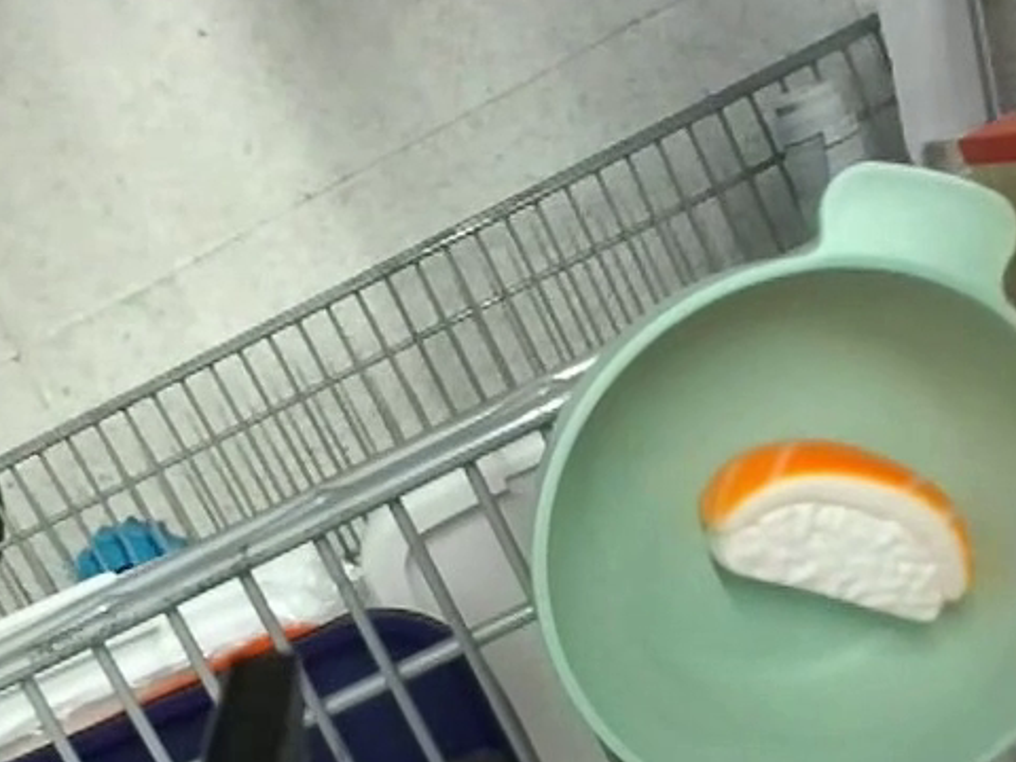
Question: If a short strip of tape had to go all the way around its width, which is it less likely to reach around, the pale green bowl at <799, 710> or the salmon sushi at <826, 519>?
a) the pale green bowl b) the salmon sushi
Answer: a)

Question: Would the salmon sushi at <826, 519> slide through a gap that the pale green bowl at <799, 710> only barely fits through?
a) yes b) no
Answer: a)

